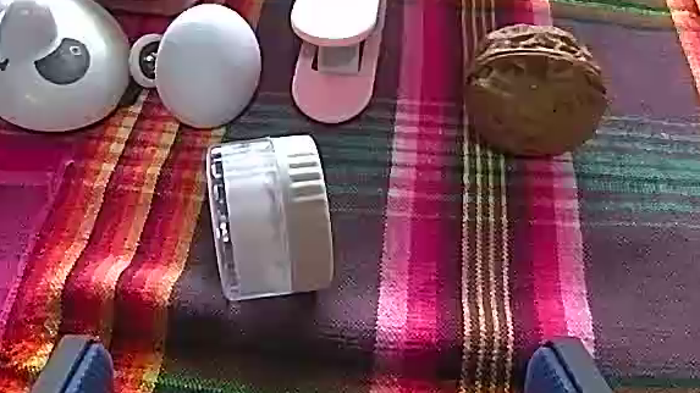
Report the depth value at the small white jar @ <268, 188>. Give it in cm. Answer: 12.1 cm
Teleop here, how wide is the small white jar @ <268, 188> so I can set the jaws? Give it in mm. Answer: 20 mm
